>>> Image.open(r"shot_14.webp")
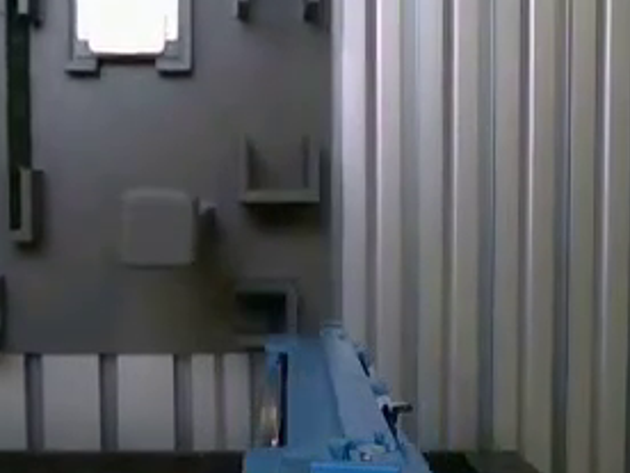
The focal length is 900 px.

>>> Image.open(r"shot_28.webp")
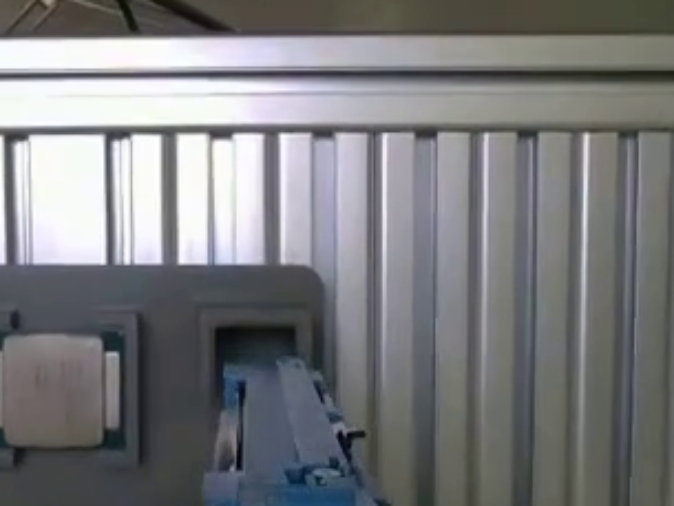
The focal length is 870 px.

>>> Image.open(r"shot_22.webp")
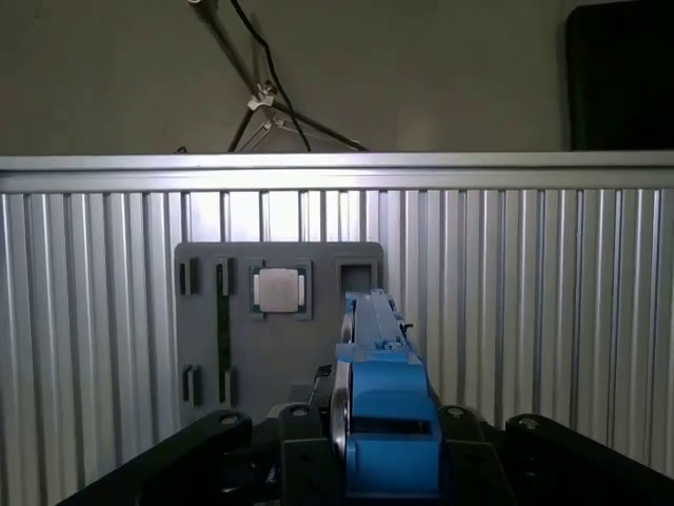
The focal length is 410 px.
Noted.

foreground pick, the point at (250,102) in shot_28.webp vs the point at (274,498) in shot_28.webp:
The point at (274,498) in shot_28.webp
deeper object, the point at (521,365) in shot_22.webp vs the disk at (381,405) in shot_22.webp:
The point at (521,365) in shot_22.webp
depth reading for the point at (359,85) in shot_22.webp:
117.7 cm
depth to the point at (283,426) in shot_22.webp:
9.2 cm
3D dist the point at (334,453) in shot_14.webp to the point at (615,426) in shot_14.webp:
40.3 cm
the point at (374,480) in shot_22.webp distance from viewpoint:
9.0 cm
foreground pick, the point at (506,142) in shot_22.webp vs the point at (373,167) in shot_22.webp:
The point at (373,167) in shot_22.webp
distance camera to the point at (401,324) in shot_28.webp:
34.9 cm
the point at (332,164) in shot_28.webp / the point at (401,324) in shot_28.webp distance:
6.8 cm
